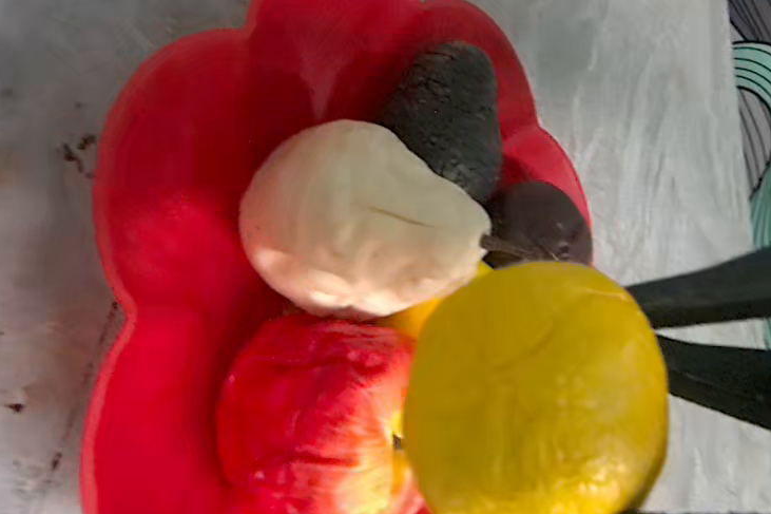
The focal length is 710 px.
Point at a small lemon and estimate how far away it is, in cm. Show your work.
Location: (537, 381)
Edge pixels: (406, 397), (666, 397)
Span in pixels = 666 − 406 = 260 px
Actual span ≈ 4.7 cm
Distance = focal length × actual span ÷ span in pixels = 710 × 4.7 ÷ 260 = 12.8 cm
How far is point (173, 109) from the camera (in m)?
0.204
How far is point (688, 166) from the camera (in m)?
0.605
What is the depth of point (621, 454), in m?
0.120
